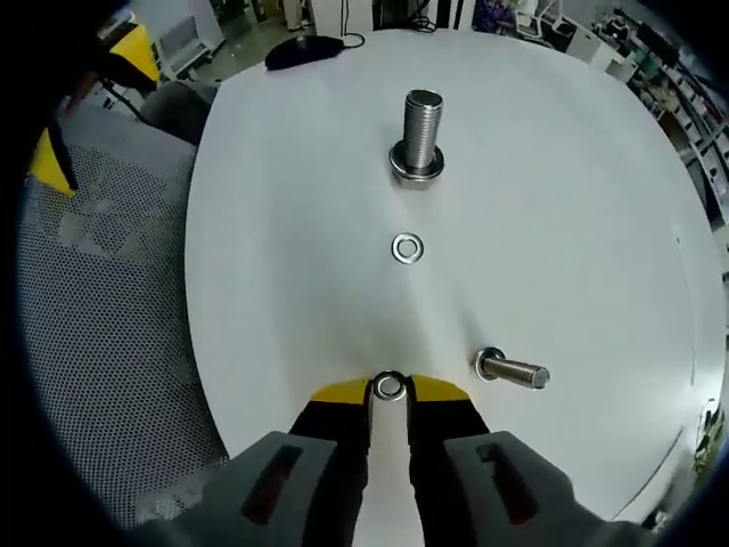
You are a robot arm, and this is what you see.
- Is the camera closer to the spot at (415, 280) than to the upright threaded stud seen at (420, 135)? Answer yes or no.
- no
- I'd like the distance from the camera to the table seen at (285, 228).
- Depth: 15.8 centimeters.
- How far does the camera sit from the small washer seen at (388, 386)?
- About 12.4 centimeters.
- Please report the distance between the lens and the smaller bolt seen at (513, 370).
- Somewhere near 9.0 centimeters.
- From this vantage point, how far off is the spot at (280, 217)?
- 16.0 centimeters or so.
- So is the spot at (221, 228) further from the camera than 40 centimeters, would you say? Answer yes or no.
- no
